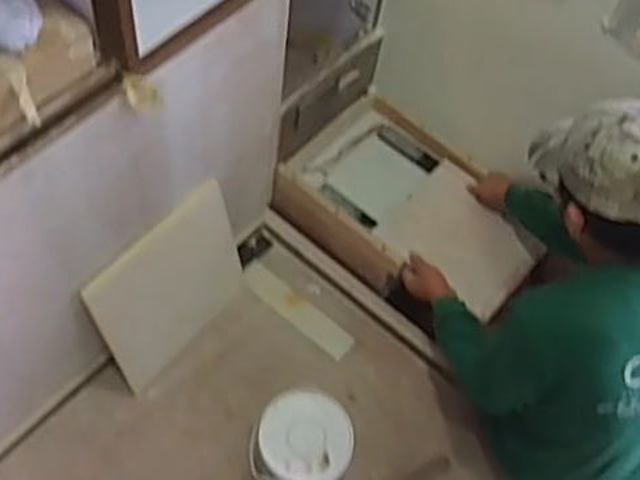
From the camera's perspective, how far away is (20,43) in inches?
39.62

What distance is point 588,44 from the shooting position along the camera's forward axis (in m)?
1.40

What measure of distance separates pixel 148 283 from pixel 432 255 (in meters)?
0.63

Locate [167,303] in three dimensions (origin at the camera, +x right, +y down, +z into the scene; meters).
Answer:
(-0.316, 0.131, 1.589)

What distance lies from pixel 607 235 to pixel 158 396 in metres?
0.96

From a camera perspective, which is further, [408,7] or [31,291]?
[408,7]

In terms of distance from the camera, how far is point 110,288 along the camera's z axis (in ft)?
4.69

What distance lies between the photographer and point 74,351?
147.5 centimetres

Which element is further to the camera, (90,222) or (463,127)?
(463,127)

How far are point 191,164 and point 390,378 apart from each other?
626mm

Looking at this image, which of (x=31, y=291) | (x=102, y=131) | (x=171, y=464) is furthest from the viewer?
(x=171, y=464)

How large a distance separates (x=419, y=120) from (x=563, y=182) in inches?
28.18

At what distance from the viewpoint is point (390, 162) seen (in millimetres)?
1799

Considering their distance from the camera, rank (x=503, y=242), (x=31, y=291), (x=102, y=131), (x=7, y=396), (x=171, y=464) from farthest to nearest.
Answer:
(x=503, y=242) > (x=171, y=464) > (x=7, y=396) > (x=31, y=291) > (x=102, y=131)

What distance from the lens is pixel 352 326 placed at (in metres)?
1.72

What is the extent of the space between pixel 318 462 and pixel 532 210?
70.3 cm

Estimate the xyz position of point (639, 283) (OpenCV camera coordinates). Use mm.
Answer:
(461, 63, 1141)

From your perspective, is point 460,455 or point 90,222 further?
point 460,455

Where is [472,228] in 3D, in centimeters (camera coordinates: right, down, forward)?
(34.0, -2.5, 174.4)

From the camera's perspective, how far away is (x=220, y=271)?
66.54 inches

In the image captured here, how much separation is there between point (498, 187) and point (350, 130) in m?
0.37

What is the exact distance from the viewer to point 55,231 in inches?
47.29

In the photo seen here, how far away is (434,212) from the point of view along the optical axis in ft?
5.77
